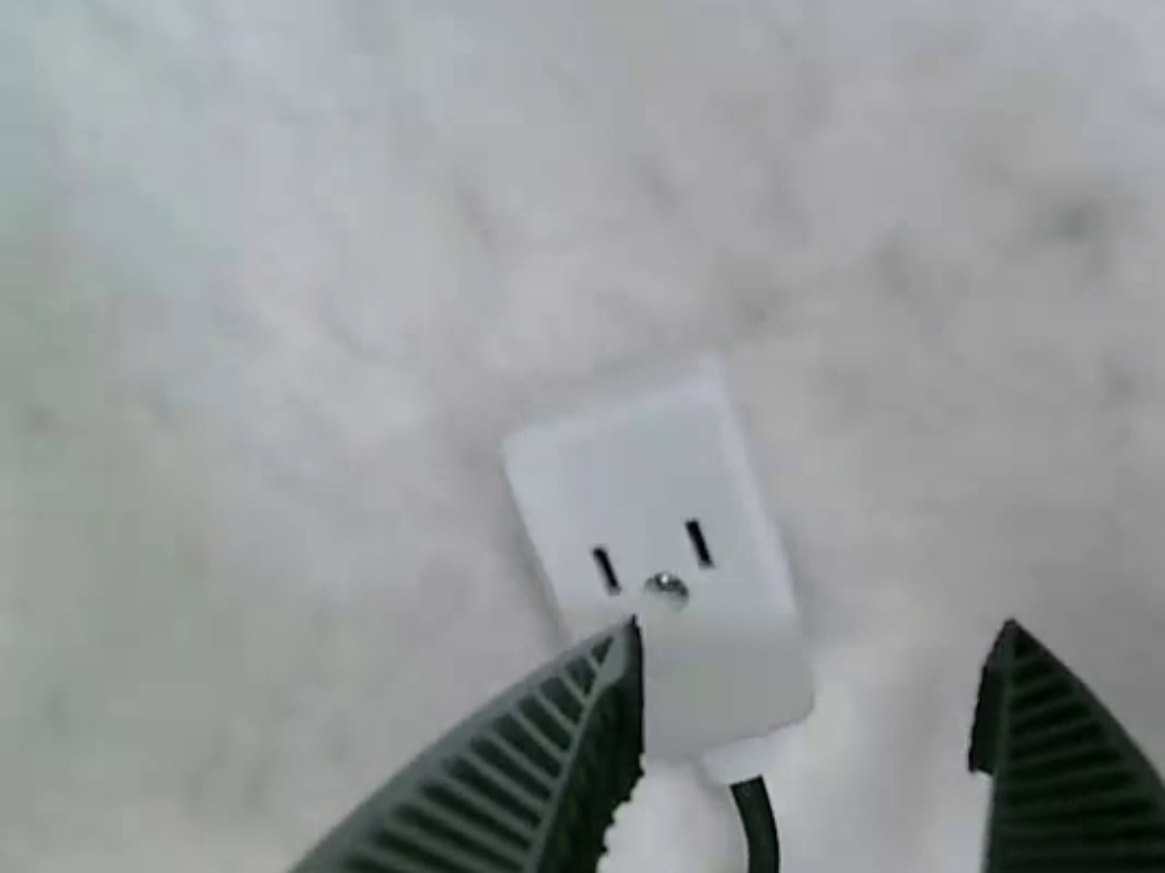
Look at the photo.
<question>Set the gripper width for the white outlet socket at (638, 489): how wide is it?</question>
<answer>3 cm</answer>
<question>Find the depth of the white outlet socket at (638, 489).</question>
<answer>13 cm</answer>
